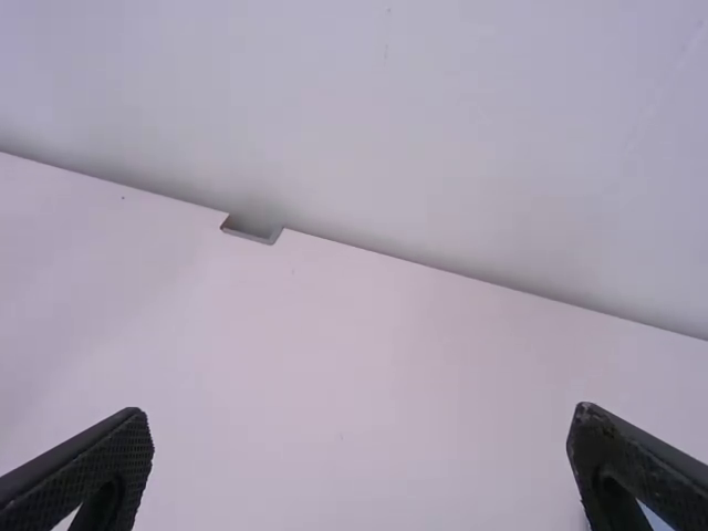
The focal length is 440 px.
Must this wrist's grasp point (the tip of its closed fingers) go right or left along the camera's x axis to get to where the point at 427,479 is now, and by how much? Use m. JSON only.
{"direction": "right", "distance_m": 0.053}

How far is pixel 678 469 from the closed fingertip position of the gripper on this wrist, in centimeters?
5.7

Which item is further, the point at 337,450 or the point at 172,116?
the point at 172,116

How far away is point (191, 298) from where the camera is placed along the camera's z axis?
0.409m

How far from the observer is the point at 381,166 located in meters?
0.428

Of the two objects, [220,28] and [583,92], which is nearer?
[583,92]

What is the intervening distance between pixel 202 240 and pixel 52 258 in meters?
0.143

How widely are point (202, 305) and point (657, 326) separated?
47.4 centimetres

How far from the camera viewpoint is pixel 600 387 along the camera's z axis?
38.6 cm

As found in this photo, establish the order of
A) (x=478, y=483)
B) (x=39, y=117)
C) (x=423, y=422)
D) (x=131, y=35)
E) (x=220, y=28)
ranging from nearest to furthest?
(x=478, y=483) < (x=423, y=422) < (x=220, y=28) < (x=131, y=35) < (x=39, y=117)

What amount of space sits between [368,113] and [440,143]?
0.233 ft

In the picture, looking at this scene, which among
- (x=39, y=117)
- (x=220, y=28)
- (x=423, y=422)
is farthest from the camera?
(x=39, y=117)

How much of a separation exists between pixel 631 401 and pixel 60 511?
1.421 feet

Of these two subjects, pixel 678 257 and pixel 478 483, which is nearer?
pixel 478 483

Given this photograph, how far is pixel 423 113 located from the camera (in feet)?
1.251

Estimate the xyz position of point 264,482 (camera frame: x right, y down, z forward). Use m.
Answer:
(-0.064, 0.150, 0.305)

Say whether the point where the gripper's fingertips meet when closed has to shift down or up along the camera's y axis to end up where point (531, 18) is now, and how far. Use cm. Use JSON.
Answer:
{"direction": "up", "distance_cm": 21.8}

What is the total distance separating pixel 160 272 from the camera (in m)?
0.426

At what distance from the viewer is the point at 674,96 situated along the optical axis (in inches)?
12.61

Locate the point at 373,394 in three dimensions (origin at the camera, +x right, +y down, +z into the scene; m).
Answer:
(0.015, 0.103, 0.360)

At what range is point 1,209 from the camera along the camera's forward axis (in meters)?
0.463

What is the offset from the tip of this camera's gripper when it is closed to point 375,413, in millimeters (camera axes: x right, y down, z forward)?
(16, 80, 254)

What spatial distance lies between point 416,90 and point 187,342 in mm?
293

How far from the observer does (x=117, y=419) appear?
0.084 meters

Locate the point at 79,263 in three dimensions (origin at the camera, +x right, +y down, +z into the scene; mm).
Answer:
(-272, -7, 423)

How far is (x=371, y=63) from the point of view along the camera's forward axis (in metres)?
0.365

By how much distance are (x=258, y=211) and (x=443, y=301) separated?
24.0 centimetres
